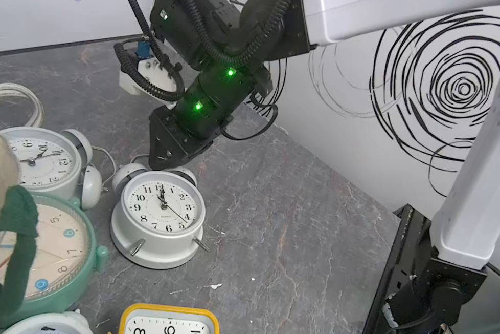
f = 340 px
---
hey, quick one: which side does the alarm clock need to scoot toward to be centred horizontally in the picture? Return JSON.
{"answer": "right"}
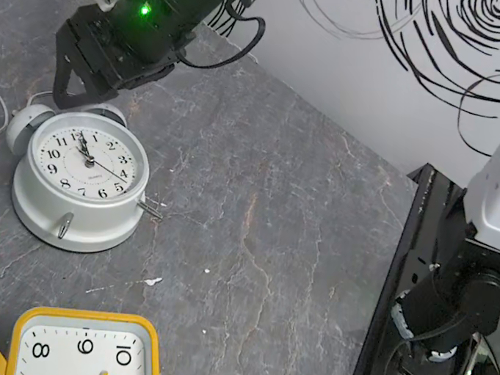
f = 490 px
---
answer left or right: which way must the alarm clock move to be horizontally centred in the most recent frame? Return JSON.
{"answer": "right"}
